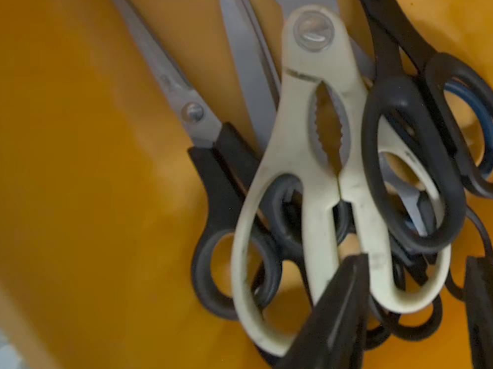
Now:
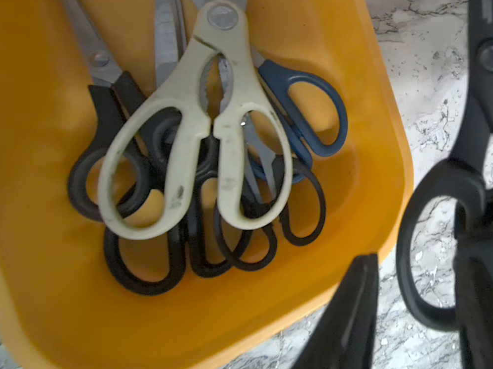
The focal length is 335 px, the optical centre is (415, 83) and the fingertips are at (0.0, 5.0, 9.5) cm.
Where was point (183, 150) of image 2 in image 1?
[317, 231]
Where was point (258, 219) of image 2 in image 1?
[421, 296]
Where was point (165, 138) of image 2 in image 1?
[285, 203]
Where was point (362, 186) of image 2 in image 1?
out of view
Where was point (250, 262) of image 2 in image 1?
[413, 327]
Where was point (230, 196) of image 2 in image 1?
[381, 276]
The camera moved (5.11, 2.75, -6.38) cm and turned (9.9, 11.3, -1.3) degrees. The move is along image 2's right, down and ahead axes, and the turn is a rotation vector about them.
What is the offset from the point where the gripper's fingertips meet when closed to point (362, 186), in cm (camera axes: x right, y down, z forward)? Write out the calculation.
Same point in image 1: out of view, so can't triangulate
Depth ≈ 22.3 cm
Right of the camera ≈ -3.5 cm
Down from the camera ≈ 6.5 cm
Offset = (right, down, depth) - fingertips = (-3.5, 6.5, 22.3) - (0.0, 5.0, 9.5) = (-3.5, 1.5, 12.8) cm
Is that point where the fingertips would close? no
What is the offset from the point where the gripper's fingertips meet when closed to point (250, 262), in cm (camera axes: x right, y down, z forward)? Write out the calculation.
Same point in image 1: (413, 327)
Lens distortion: small
With the camera's turn undone = (413, 327) rotated by (-9.9, -11.3, 1.3) degrees = (332, 437)
Disparity in y = 437 - 262 = 175 px
Pixels from centre = 437 - 83 = 354 px
Depth = (focal length * move down - pixels from centre * move ahead) / disparity = (335 * 2.75 - 354 * (-6.38)) / 175 = (921.25 - (-2258.52)) / 175 = 3179.77 / 175 = 18.2 cm
Right of the camera ≈ -9.0 cm
Down from the camera ≈ 9.2 cm
Offset = (right, down, depth) - fingertips = (-9.0, 9.2, 18.2) - (0.0, 5.0, 9.5) = (-9.0, 4.2, 8.7) cm
Is that point where the fingertips would close? no
